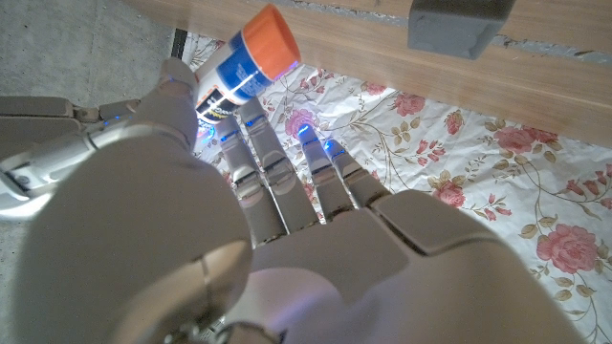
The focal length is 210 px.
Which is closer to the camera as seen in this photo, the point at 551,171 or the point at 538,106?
the point at 538,106

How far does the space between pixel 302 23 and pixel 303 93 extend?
235 millimetres

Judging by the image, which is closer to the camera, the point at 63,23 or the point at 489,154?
the point at 489,154

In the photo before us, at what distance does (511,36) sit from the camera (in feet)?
0.695

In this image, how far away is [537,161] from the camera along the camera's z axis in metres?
0.406

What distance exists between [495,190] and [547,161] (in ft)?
0.312

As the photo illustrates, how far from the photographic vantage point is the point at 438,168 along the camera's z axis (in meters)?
0.461

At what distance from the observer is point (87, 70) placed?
59.9 centimetres

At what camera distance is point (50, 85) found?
0.547 metres

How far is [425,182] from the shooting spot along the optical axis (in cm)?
46.9

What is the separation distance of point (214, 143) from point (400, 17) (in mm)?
617

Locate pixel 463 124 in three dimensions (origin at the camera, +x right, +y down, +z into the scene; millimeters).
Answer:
(342, -101, 451)

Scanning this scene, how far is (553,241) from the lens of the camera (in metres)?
0.388

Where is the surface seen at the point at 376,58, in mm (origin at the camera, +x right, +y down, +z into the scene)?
(131, -190, 374)

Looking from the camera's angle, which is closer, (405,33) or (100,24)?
(405,33)

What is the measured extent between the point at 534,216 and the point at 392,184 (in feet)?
0.815

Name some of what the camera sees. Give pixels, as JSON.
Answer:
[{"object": "glue stick", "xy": [241, 69]}]

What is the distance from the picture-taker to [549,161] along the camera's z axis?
1.317 feet
